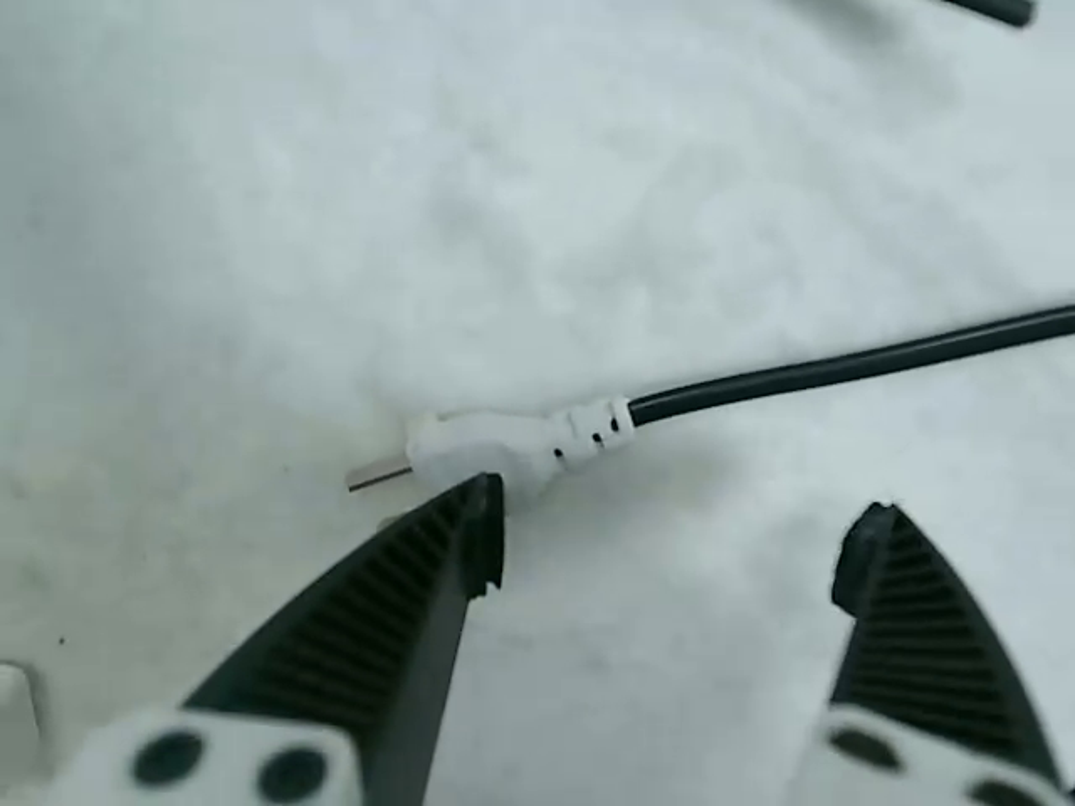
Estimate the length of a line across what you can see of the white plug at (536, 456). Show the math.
Physical size ≈ 4.0 cm
Opposite edges: (411, 469), (610, 449)
Apparent size = √((610 − 411)² + (469 − 449)²) = 200 px
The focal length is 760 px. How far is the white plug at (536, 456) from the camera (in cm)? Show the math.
Distance = focal length × physical size / apparent size = 760 × 4.0 / 200 = 15.2 cm
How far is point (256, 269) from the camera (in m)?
0.135
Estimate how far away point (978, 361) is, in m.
0.135
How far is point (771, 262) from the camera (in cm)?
12.9
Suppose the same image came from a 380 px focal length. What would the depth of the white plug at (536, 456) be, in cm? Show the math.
Distance = focal length × physical size / apparent size = 380 × 4.0 / 200 = 7.6 cm
